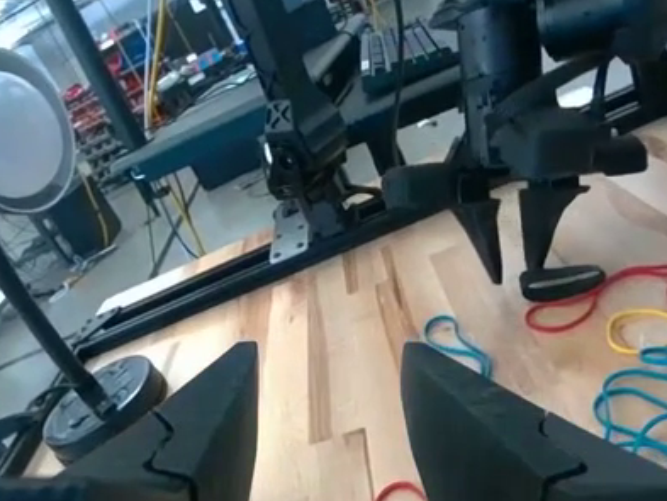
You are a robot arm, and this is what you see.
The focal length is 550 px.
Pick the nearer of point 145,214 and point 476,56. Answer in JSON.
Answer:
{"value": "point 476,56"}
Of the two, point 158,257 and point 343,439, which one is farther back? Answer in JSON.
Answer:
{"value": "point 158,257"}
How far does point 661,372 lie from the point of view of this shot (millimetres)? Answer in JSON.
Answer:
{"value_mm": 328}
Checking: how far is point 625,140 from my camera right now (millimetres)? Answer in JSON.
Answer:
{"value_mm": 412}
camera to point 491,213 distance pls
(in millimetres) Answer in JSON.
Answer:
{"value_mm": 421}
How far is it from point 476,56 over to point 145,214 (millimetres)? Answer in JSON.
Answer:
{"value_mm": 4371}
